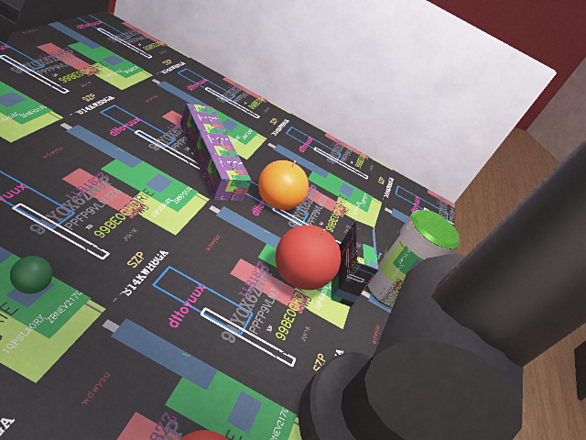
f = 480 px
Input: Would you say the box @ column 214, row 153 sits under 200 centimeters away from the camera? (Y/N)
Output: Y
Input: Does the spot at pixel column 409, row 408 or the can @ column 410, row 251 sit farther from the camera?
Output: the can @ column 410, row 251
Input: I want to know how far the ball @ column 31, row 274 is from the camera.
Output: 41.7 centimeters
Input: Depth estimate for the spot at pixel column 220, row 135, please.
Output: 69.5 centimeters
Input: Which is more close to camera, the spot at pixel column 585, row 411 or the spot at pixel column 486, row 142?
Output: the spot at pixel column 486, row 142
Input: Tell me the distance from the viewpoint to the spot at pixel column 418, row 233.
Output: 55.8 centimeters
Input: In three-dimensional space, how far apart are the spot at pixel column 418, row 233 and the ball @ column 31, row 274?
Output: 40.0 centimeters
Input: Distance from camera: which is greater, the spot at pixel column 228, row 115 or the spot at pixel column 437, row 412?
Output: the spot at pixel column 228, row 115
